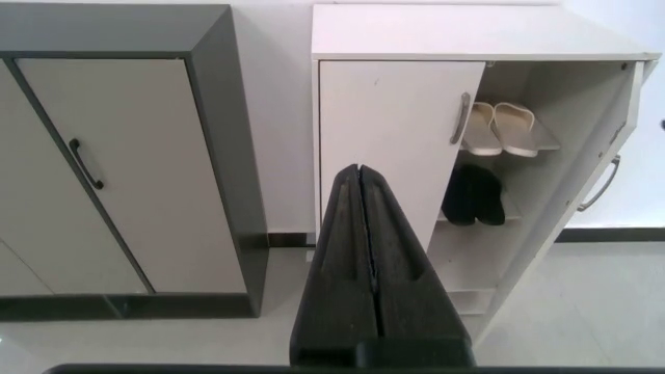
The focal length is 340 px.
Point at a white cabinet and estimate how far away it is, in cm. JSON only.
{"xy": [469, 30], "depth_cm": 51.3}
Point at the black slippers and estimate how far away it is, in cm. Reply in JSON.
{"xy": [473, 197], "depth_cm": 76.7}
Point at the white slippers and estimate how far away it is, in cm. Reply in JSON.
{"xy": [508, 123], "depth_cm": 64.4}
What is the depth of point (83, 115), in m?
0.490
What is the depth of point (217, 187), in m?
0.578
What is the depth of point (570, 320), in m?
0.906
